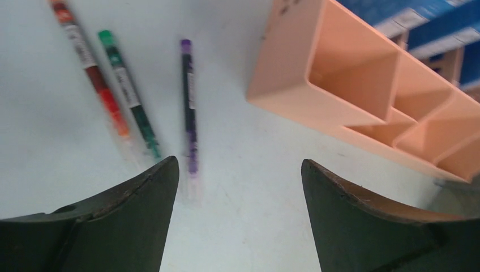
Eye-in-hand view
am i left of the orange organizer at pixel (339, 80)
yes
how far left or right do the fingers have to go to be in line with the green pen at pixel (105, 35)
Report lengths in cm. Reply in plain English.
The left-right offset of the green pen at pixel (105, 35) with respect to the end effector is 9.9 cm to the left.
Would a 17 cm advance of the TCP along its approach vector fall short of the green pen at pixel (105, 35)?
no
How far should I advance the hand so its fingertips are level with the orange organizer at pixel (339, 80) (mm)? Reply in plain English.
The fingertips would draw even with the orange organizer at pixel (339, 80) after a forward move of 115 mm.
